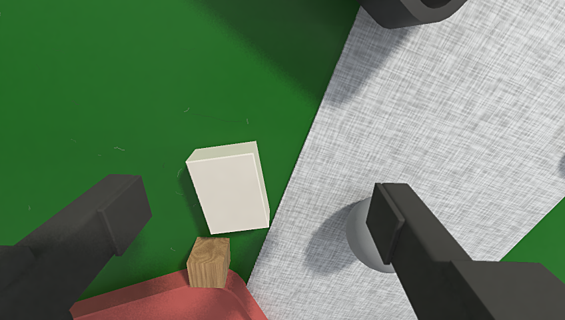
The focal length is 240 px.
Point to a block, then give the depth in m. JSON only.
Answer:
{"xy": [209, 263], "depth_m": 0.190}

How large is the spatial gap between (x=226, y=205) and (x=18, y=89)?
156mm

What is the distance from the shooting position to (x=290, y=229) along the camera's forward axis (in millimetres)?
210

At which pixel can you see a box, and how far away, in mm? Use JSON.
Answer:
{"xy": [230, 187], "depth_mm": 166}

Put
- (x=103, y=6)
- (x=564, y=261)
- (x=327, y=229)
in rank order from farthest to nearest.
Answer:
(x=564, y=261) → (x=327, y=229) → (x=103, y=6)

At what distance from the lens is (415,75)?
0.510ft

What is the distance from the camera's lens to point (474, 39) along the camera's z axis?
147 millimetres

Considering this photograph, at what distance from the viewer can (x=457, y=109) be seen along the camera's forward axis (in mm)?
166

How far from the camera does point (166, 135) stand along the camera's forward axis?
0.17 metres

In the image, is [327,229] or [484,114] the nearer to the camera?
[484,114]

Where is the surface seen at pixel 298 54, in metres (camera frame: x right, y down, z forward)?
(0.010, -0.067, 0.151)

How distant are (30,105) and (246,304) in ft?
0.77

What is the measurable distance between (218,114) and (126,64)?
2.50 inches

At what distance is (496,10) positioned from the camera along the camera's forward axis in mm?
140

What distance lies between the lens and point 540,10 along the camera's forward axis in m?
0.14

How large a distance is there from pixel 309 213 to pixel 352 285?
10.4 centimetres

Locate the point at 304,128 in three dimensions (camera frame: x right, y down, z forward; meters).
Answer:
(0.016, -0.023, 0.172)

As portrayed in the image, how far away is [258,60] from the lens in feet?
0.50

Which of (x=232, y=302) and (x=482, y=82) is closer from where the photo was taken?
(x=482, y=82)
